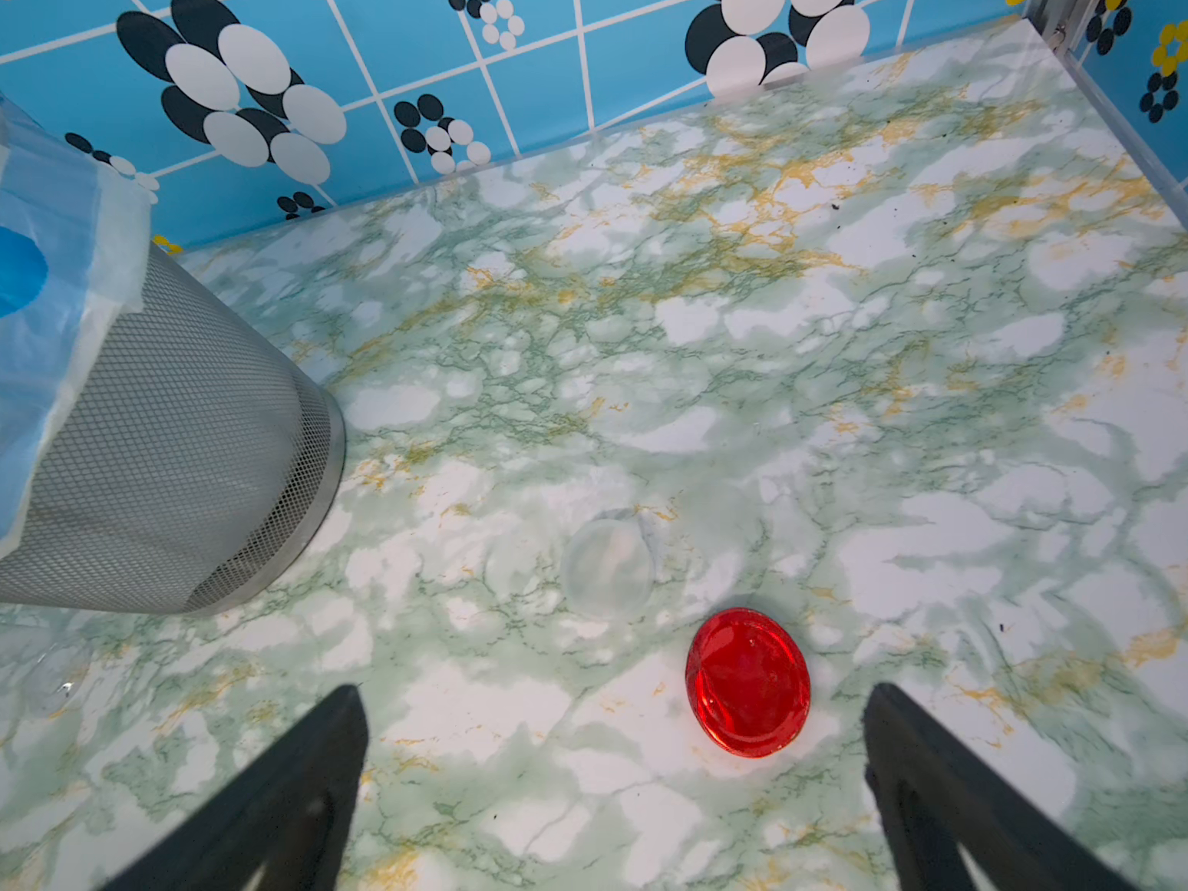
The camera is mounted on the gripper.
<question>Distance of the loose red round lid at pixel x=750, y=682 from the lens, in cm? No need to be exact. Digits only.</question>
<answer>26</answer>
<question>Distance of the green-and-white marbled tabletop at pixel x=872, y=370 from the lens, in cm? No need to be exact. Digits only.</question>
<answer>33</answer>
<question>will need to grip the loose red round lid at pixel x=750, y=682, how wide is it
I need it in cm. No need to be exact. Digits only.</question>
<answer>6</answer>
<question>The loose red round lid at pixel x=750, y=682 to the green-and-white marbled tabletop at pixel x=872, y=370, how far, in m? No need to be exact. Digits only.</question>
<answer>0.20</answer>
